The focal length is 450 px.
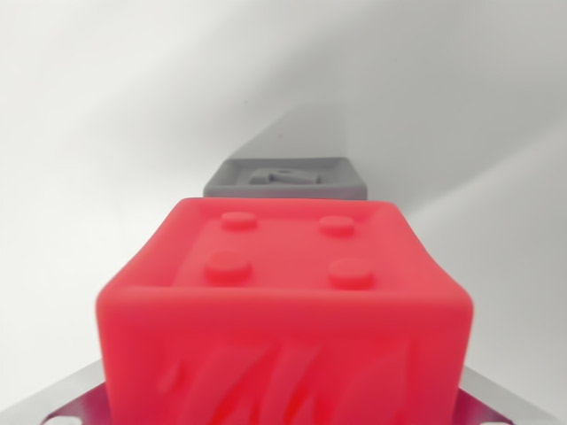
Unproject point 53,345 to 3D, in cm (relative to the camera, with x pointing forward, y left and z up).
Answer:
(22.8, 12.0, -6.7)

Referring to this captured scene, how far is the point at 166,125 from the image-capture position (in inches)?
7.64

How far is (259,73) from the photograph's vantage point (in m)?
0.187

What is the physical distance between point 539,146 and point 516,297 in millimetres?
73

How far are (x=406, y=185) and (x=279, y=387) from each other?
0.146 meters

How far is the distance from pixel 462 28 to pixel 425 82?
24mm

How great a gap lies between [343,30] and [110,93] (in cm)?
10.0

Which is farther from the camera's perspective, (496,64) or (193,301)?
(496,64)

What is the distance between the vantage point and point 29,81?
0.189 m

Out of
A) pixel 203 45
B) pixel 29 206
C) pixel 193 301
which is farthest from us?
pixel 29 206

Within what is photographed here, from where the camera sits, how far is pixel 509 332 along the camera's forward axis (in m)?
0.222

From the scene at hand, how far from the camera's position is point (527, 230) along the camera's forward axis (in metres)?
0.206

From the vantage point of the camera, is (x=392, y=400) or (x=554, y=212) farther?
(x=554, y=212)

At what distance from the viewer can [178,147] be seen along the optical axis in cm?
19.7

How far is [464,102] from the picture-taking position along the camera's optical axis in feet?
0.621

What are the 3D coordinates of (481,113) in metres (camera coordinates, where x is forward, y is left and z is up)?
(0.191, -0.081, 0.042)

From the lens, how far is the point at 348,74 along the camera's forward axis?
0.187m

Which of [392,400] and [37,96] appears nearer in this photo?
[392,400]

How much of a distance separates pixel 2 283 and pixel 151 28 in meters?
0.141

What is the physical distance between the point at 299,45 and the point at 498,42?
8.0 cm

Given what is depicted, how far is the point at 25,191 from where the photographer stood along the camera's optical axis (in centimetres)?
20.4

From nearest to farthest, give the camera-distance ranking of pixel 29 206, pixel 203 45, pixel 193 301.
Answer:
1. pixel 193 301
2. pixel 203 45
3. pixel 29 206

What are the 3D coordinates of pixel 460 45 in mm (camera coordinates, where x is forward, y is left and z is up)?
(183, -68, 68)
